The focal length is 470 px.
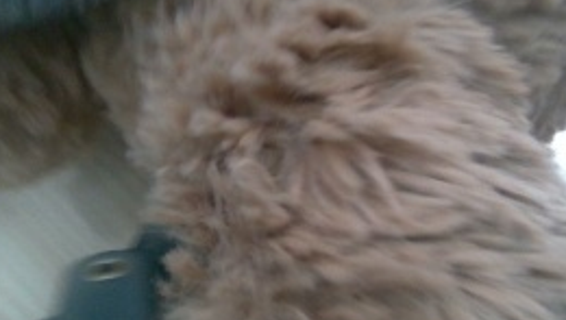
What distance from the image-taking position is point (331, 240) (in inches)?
2.41

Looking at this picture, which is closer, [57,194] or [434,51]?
[434,51]

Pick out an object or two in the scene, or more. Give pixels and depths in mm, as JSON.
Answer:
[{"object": "furry brown limb", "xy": [358, 223], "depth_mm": 62}]

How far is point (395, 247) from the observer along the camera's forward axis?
6.0 cm

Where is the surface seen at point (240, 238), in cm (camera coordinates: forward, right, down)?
(6.6, -0.6, 1.1)

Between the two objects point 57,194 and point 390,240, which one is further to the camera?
point 57,194

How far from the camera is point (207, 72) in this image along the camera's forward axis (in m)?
0.076

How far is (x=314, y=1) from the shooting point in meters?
0.074

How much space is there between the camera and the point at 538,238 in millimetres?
62

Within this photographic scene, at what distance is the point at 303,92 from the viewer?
7.0 cm

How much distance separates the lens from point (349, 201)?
63 millimetres

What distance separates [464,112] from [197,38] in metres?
0.044

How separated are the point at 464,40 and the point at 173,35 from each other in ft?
0.158

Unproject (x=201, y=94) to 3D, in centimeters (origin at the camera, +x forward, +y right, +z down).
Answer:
(7.5, -1.3, -1.0)

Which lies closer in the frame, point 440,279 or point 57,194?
point 440,279

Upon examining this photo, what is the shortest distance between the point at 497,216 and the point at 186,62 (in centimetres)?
5.3

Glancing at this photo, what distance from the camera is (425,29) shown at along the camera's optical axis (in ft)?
0.240

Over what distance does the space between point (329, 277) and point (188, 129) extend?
0.032 meters
